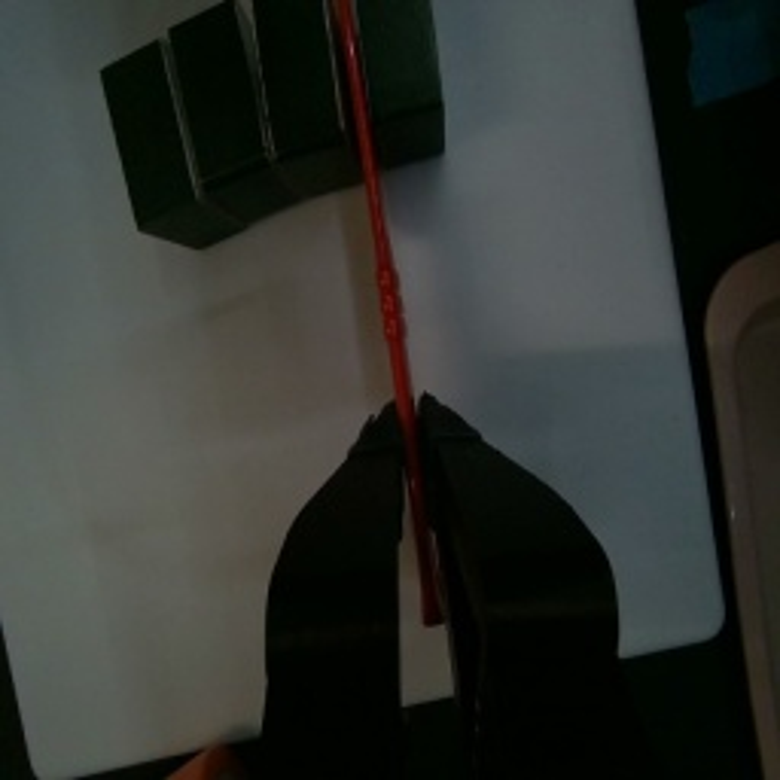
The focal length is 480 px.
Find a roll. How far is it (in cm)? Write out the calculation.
Position in the image: (230, 120)
Endpoints: (187, 126), (261, 106)
Size in the image = √((261 − 187)² + (126 − 106)²) = 77 px
Physical size ≈ 2.1 cm
Depth = focal length × physical size / size in the image = 480 × 2.1 / 77 = 13.1 cm
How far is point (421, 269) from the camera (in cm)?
16.7
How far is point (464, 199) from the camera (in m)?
0.164
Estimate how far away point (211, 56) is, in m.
0.126
